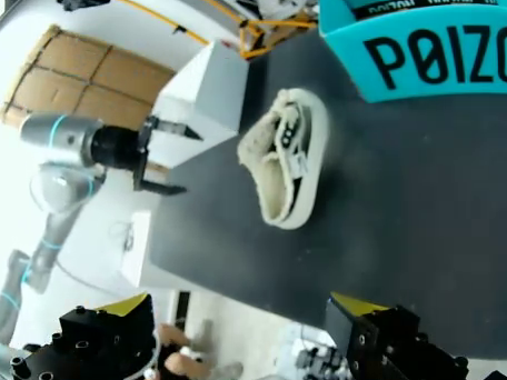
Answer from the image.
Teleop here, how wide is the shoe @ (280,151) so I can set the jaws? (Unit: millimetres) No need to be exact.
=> 140 millimeters
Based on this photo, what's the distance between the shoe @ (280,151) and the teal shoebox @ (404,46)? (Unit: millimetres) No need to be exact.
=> 233 millimeters
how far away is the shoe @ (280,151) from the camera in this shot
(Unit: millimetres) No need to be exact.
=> 317 millimeters
